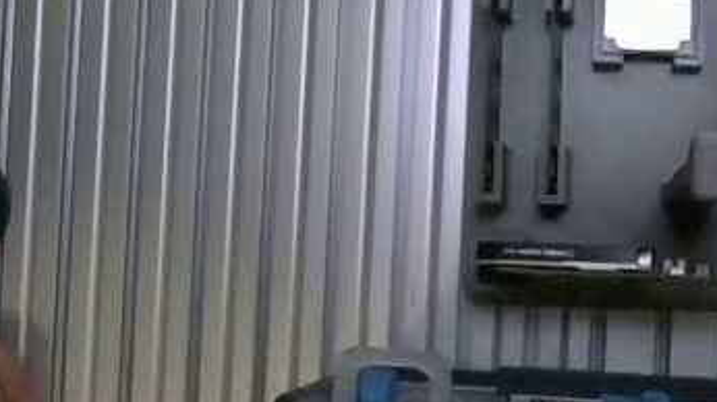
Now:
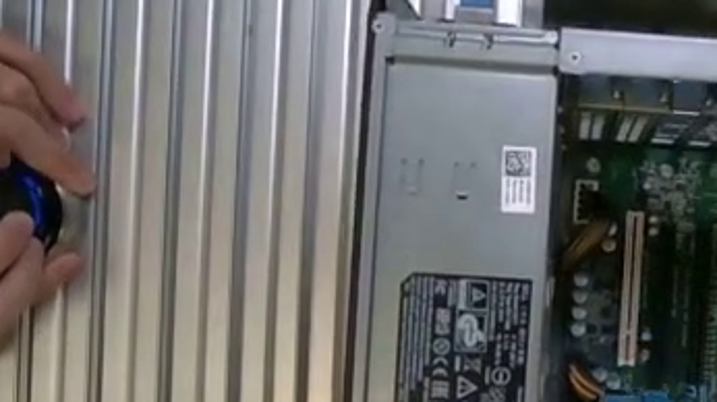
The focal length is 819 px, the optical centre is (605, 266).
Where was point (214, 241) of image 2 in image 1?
out of view
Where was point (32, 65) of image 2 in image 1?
out of view
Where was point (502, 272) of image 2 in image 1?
out of view
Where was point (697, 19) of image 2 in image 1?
[634, 302]
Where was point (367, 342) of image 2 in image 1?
out of view
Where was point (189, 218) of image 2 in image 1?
out of view
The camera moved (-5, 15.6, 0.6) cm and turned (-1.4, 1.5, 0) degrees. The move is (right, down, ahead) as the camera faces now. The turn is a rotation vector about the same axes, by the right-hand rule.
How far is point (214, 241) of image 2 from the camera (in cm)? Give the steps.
Match in image 1: out of view, so can't triangulate
Estimated depth ≈ 47.2 cm
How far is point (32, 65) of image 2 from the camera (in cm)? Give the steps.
Match in image 1: out of view, so can't triangulate
Estimated depth ≈ 43.6 cm
